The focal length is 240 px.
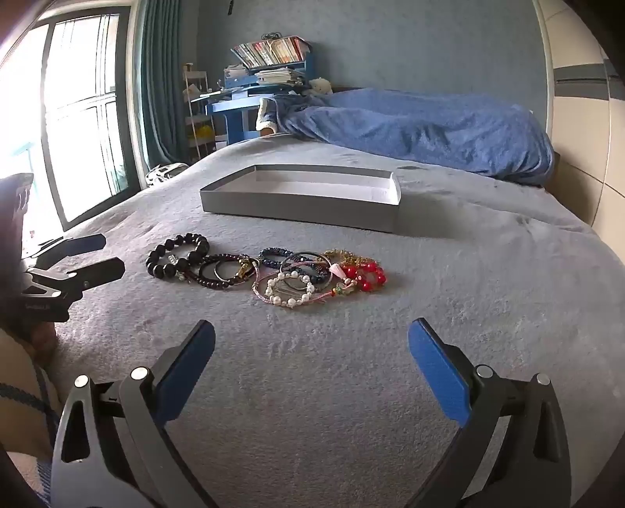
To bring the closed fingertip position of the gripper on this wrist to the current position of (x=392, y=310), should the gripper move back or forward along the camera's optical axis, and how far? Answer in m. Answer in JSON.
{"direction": "forward", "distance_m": 0.050}

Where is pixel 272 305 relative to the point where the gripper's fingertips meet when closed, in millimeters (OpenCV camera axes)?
(-31, 3, 59)

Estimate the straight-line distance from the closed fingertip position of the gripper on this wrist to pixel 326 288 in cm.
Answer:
7.7

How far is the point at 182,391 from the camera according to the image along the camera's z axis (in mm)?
68

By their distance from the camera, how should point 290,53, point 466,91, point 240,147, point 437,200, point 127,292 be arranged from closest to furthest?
point 127,292
point 437,200
point 240,147
point 466,91
point 290,53

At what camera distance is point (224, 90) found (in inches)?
51.93

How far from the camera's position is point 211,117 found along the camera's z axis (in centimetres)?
194.1

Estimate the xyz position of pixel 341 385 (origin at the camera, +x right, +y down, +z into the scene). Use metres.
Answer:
(0.019, 0.077, 0.127)

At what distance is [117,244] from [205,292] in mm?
227

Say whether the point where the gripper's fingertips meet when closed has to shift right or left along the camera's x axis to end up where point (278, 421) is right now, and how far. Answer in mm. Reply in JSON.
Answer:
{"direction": "left", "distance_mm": 18}

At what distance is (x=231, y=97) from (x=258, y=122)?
67.5cm

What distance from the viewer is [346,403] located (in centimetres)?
11.7

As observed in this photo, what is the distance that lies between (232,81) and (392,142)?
1.566 metres

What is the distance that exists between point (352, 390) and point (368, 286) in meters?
0.095

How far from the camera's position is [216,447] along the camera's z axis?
9.0 centimetres

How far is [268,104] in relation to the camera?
98.9cm

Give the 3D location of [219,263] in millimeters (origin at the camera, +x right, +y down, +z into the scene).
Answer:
(-94, 7, 240)

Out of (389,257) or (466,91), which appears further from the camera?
(466,91)

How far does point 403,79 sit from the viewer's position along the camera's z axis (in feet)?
4.209

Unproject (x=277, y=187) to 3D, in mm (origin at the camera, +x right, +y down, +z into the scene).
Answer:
(-61, -133, 453)

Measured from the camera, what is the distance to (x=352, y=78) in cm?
141.6

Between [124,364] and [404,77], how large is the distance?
77.10 inches

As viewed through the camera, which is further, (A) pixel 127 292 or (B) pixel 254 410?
(A) pixel 127 292

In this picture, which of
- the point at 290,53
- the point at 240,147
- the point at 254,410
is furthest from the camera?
the point at 290,53

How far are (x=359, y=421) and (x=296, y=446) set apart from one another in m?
0.036

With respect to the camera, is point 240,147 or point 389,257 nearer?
point 389,257

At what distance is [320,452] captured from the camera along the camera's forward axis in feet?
0.301
